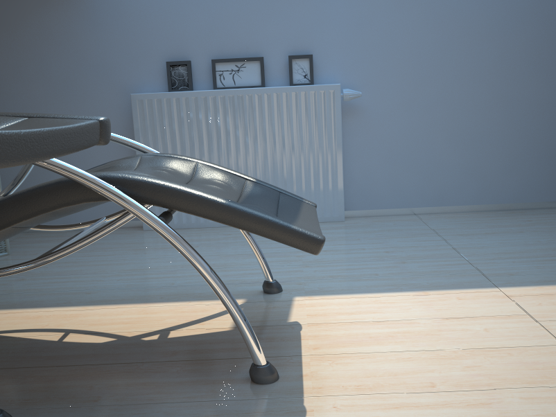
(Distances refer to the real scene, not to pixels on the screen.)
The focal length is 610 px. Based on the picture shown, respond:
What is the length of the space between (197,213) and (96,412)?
538 mm

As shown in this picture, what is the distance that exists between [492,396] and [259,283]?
1182mm

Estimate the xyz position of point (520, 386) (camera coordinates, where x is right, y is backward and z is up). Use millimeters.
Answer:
(588, -1472, -431)

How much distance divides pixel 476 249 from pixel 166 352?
1627 millimetres

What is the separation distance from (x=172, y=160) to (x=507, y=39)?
7.84 ft

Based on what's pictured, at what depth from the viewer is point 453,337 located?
1.79 m

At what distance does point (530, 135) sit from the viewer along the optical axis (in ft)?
12.0

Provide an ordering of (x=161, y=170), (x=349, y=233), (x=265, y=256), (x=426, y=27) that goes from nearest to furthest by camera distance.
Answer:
(x=161, y=170) < (x=265, y=256) < (x=349, y=233) < (x=426, y=27)

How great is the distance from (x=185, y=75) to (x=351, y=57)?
97cm

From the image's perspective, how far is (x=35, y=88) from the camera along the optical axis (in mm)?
3664

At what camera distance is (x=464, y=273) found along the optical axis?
95.9 inches

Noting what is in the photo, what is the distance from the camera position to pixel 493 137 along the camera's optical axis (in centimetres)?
366

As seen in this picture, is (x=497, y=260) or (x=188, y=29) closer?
(x=497, y=260)

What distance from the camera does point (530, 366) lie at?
158 cm

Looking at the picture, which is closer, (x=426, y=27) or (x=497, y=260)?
(x=497, y=260)

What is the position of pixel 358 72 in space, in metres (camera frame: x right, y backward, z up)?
(0.47, -3.61, 0.80)

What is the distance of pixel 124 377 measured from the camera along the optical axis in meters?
1.64

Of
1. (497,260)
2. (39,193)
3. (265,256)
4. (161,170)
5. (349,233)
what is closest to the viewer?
(39,193)

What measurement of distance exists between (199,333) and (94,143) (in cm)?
98

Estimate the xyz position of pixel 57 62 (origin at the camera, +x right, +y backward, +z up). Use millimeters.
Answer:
(-1287, -3637, 853)

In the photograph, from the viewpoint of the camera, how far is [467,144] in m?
3.67

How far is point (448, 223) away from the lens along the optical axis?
3427 mm
